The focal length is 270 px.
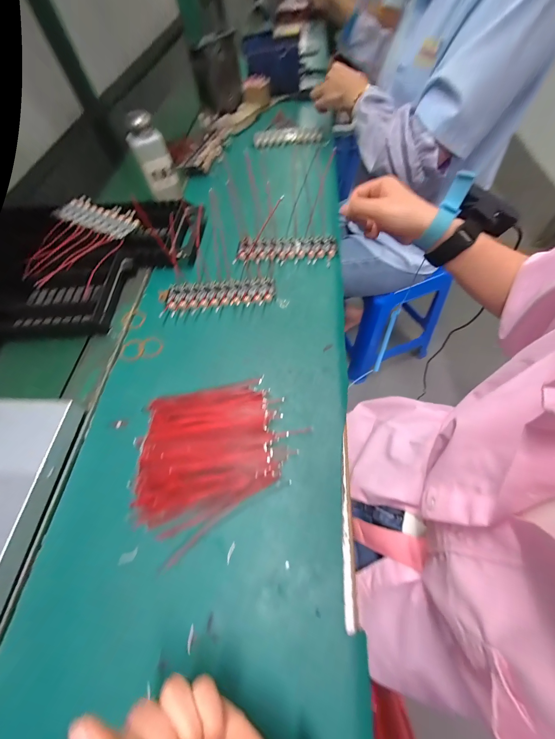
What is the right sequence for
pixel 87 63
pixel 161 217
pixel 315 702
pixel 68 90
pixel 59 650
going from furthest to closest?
pixel 87 63, pixel 68 90, pixel 161 217, pixel 59 650, pixel 315 702

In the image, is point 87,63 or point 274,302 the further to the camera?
point 87,63

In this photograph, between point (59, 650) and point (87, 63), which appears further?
point (87, 63)

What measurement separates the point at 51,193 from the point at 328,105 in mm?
734

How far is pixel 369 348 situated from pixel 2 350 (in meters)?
0.953

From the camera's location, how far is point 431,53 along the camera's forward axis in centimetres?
43.4

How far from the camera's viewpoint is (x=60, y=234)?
17.62 inches

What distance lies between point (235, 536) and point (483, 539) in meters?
0.203

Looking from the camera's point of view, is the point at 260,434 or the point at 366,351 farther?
the point at 366,351

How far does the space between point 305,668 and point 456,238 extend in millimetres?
448

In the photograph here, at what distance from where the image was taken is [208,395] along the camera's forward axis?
12.88 inches

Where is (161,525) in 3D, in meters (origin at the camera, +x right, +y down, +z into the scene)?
(-0.113, 0.153, 0.265)

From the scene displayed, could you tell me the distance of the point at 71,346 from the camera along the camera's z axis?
0.389m

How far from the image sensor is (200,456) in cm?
28.6

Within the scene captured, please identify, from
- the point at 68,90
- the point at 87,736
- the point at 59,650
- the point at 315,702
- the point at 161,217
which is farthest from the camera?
the point at 68,90

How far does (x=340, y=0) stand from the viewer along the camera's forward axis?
59.8cm

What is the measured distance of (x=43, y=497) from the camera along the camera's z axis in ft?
0.887

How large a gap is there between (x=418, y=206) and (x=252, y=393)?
0.298 metres

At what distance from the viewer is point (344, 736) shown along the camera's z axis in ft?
0.643

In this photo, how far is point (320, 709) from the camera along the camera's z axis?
0.205 meters

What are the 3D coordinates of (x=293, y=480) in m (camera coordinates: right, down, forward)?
(0.016, 0.113, 0.276)

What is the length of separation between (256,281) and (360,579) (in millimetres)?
434

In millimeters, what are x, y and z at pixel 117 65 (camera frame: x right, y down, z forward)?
(-661, -1262, 1124)
